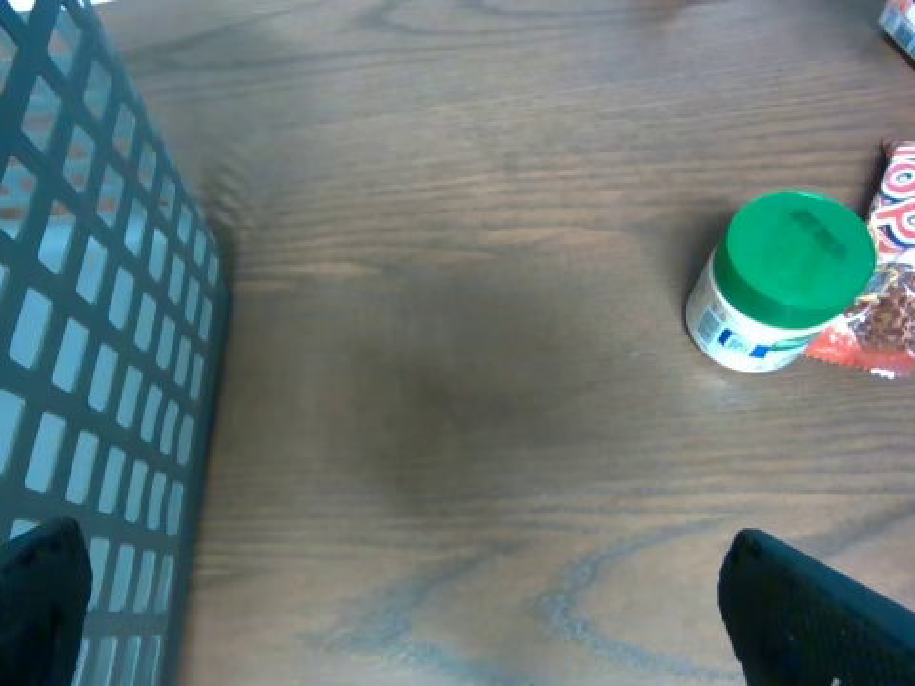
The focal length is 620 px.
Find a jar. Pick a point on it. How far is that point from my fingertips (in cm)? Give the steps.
Where the fingertips would meet: at (411, 563), depth ≈ 9.5 cm
Jar: at (786, 275), depth ≈ 28.6 cm
Forward = object depth − fingertip depth = 28.6 − 9.5 = 19.1 cm
Right of the fingertips ≈ 17.3 cm
Down from the fingertips ≈ -6.6 cm
Distance = √(forward² + right² + down²) = √(19.1² + 17.3² + (-6.6)²) = 26.6 cm
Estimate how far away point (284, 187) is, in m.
0.456
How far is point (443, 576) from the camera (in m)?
0.332
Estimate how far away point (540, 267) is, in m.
0.400
